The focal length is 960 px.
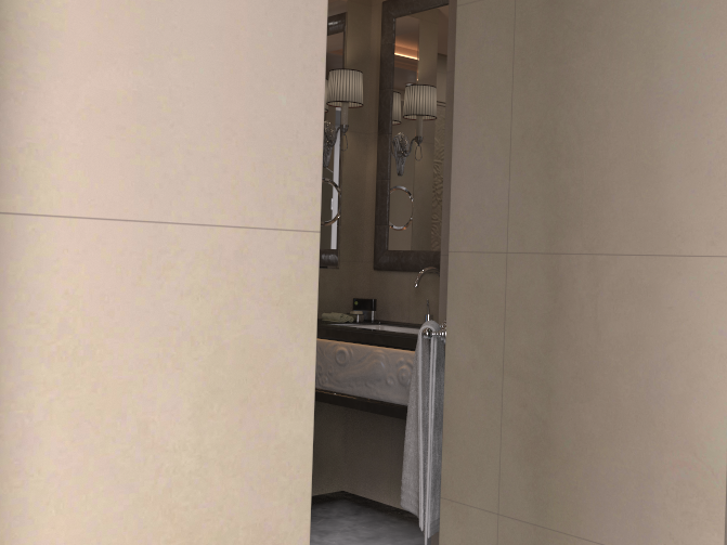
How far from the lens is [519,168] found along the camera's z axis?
7.49 feet

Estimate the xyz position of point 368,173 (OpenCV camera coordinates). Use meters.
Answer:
(0.03, -0.49, 4.79)

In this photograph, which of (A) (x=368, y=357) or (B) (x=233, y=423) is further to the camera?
(A) (x=368, y=357)

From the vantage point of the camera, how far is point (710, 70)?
1.89m

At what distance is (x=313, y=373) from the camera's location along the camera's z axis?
121cm

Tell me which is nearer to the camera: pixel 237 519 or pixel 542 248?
pixel 237 519

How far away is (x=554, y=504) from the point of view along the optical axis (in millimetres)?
2181

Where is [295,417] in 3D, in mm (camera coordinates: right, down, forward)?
(-84, 179, 1196)

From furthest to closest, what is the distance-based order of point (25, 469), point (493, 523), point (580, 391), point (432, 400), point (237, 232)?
1. point (432, 400)
2. point (493, 523)
3. point (580, 391)
4. point (237, 232)
5. point (25, 469)

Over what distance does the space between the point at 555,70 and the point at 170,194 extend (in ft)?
4.45

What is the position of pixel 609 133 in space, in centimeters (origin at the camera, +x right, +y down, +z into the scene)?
(54, -30, 208)

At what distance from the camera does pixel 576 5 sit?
2.16 m

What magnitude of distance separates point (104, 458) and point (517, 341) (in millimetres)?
1395

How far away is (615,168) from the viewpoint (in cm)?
207

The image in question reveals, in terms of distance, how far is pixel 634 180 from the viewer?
2.03m

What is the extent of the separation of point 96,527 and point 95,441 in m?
0.09

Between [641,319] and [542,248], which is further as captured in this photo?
[542,248]

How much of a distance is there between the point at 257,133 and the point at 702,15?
117cm

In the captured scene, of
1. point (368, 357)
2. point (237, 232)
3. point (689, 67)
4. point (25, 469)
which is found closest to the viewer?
point (25, 469)

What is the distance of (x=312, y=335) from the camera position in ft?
3.97

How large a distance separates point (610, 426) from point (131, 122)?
138 cm

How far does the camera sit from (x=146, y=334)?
3.50 ft

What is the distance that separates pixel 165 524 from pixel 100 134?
0.43m
